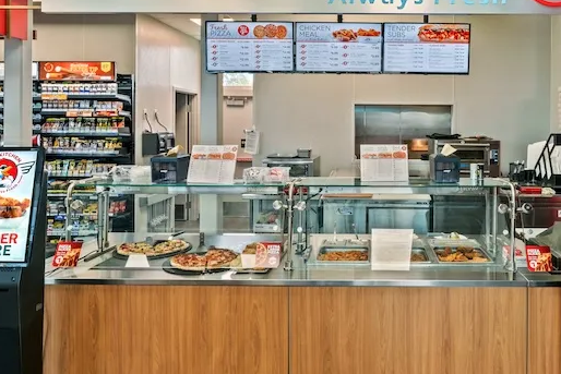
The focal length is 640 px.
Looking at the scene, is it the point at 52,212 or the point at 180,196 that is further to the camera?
the point at 52,212

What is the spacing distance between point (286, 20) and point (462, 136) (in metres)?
4.15

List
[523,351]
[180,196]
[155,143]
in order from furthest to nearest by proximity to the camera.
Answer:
[155,143] → [180,196] → [523,351]

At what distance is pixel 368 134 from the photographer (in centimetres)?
1009

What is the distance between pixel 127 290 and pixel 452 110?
722 centimetres

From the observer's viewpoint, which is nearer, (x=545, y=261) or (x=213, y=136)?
(x=545, y=261)

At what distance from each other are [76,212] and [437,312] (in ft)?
7.65

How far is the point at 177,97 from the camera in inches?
422

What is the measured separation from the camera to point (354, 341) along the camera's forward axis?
3.60 metres

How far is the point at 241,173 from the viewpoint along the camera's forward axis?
4940 mm

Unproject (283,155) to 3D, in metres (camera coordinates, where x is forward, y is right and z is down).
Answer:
(9.79, 0.09, -0.51)

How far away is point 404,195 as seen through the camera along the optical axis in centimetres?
370

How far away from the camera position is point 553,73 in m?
9.16

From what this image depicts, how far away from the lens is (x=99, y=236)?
13.3 ft

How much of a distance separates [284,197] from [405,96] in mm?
6626

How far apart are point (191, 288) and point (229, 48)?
266 cm

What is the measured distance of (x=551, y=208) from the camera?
604 centimetres

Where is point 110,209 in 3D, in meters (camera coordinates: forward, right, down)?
(4.13, -1.01, 0.12)

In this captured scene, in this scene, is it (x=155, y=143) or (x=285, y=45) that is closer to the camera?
(x=285, y=45)

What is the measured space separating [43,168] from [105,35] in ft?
20.9

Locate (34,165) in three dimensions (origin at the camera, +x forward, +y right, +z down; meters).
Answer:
(3.30, -1.16, -0.12)

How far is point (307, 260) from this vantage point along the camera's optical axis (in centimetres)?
378

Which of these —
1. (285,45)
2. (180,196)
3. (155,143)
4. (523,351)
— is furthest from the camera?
(155,143)
